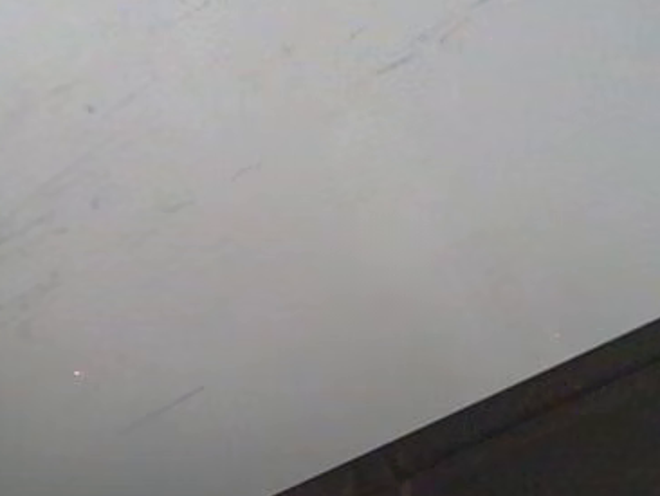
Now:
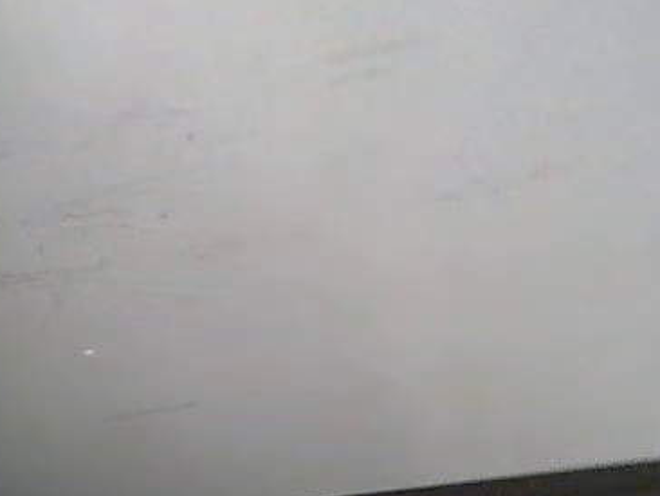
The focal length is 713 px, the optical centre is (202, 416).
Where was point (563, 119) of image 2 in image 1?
out of view
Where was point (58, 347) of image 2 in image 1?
[45, 377]
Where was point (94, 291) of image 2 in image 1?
[57, 308]
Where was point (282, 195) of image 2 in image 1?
[211, 135]
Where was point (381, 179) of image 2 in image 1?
[311, 76]
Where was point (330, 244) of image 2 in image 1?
[282, 167]
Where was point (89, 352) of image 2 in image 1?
[77, 372]
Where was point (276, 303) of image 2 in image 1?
[249, 252]
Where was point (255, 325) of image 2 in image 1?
[235, 283]
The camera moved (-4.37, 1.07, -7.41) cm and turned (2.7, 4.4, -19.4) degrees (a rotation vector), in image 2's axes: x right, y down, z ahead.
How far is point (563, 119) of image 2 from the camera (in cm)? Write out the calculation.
In image 1: out of view, so can't triangulate
Depth by eye ≈ 67.4 cm
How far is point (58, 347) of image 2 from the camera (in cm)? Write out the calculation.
In image 1: (45, 377)
Lens distortion: small
With the camera's turn undone = (45, 377) rotated by (-2.7, -4.4, 19.4) degrees = (5, 350)
Parallax in x = 5 − 58 = -53 px
Pixels from centre = 5 − 202 = -197 px
Depth = (focal length × move right − pixels from centre × move ahead) ÷ parallax = (713 × (-4.37) − (-197) × (-7.41)) ÷ (-53) = (-3115.81 − 1459.77) ÷ (-53) = -4575.58 ÷ (-53) = 86.3 cm
